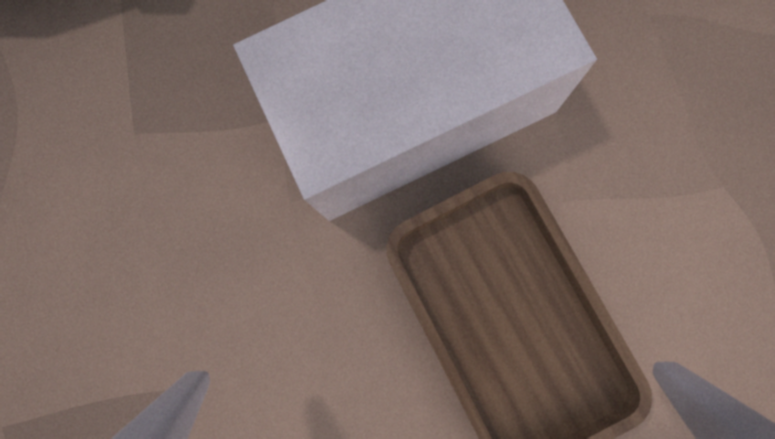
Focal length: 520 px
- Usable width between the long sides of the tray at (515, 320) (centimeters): 4.0
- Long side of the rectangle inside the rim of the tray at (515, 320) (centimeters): 6.9
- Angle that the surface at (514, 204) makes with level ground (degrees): 0
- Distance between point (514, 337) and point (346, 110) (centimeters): 7.8
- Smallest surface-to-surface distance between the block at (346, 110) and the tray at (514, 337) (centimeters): 1.1
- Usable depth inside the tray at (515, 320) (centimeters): 0.8
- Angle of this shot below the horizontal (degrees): 81
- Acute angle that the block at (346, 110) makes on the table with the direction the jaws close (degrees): 24
